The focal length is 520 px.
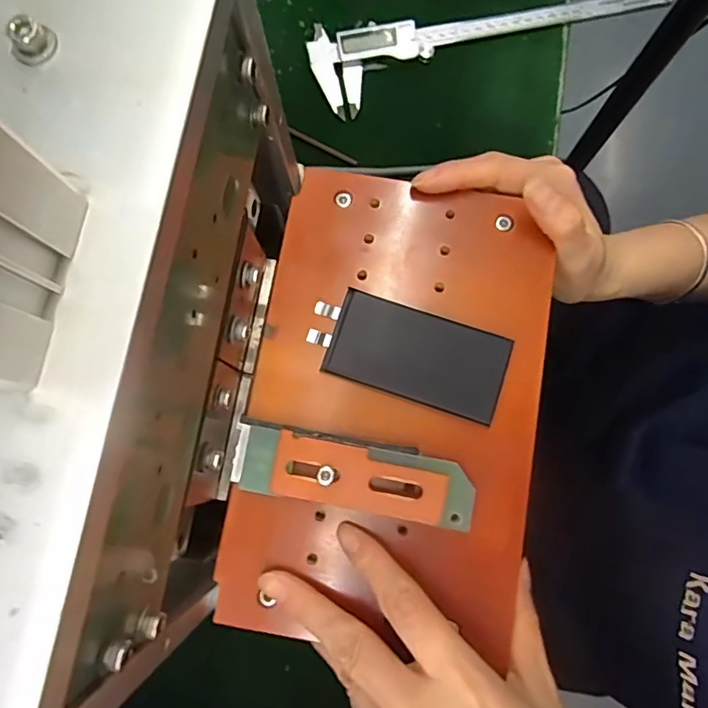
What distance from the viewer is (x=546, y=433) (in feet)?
1.37

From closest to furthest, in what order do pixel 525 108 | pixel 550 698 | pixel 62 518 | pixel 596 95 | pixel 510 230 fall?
pixel 62 518, pixel 550 698, pixel 510 230, pixel 525 108, pixel 596 95

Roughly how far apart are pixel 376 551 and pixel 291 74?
1.197ft

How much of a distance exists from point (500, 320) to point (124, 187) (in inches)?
7.26

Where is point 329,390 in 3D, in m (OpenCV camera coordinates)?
(-0.012, 0.018, 0.259)

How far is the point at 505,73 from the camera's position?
1.334 ft

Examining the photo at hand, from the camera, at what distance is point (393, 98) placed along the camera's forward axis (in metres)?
0.40

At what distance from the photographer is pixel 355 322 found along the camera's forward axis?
0.26 metres

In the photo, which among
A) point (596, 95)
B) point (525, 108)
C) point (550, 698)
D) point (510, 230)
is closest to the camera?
point (550, 698)

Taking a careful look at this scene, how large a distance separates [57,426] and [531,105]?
407 millimetres

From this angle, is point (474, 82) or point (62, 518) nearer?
point (62, 518)

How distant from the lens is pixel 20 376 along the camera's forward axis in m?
0.12

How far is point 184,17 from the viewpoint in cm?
14.0

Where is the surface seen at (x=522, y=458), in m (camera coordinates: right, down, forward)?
(0.084, 0.052, 0.261)

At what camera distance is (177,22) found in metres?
0.14

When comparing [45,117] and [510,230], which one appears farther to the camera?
[510,230]

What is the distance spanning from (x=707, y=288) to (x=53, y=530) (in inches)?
15.82

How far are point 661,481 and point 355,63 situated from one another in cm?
35.5

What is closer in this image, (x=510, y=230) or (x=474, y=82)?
(x=510, y=230)

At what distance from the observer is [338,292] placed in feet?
0.87

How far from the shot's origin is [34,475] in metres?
0.12

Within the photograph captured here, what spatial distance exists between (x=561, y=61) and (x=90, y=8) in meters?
0.38

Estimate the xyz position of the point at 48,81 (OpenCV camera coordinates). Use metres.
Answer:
(-0.081, -0.073, 0.139)
